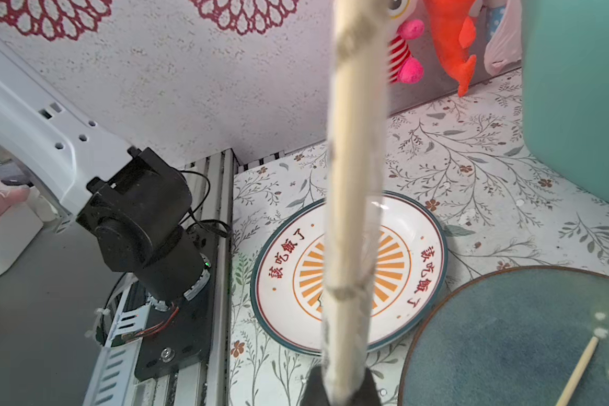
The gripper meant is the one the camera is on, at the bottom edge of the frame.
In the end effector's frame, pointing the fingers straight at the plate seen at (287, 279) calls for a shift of 59 millimetres to the left and 157 millimetres down.
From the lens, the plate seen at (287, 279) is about 371 millimetres away.
